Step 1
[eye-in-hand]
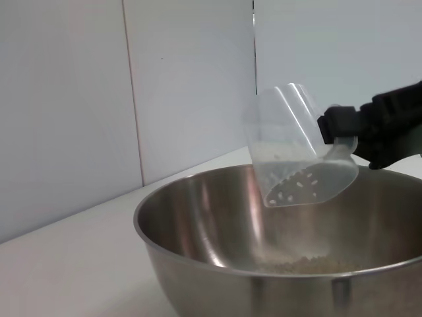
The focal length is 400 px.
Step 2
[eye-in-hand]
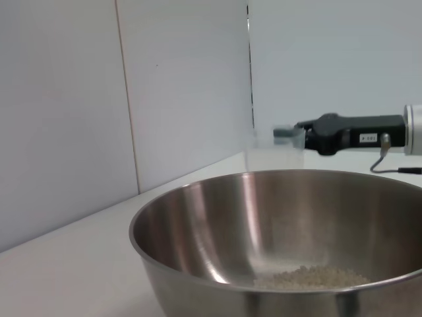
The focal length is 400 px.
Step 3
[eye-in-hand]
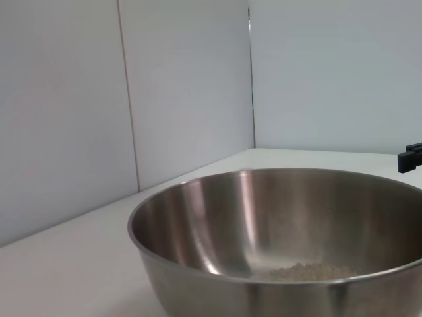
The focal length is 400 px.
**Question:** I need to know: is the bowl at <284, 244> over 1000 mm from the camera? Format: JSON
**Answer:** {"value": false}

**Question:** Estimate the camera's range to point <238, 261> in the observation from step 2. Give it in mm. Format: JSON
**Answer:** {"value_mm": 387}

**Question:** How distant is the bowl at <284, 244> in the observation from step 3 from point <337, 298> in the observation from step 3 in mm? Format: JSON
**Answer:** {"value_mm": 205}

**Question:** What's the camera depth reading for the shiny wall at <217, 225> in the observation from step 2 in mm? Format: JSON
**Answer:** {"value_mm": 388}

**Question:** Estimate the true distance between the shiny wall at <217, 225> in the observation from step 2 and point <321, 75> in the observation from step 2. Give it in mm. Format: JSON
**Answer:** {"value_mm": 562}

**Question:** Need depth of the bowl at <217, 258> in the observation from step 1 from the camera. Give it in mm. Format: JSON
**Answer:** {"value_mm": 380}

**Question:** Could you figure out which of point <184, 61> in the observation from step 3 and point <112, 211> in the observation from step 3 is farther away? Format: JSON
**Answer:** {"value": "point <184, 61> in the observation from step 3"}

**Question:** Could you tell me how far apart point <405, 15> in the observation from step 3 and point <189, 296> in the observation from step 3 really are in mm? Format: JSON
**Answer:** {"value_mm": 712}

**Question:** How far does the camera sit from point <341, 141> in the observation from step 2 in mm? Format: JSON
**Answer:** {"value_mm": 438}

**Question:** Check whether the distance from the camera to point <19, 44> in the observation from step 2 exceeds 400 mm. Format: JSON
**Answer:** {"value": true}

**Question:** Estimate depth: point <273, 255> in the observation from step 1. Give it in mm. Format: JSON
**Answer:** {"value_mm": 392}

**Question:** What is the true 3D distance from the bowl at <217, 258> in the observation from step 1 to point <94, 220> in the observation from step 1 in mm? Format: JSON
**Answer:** {"value_mm": 227}

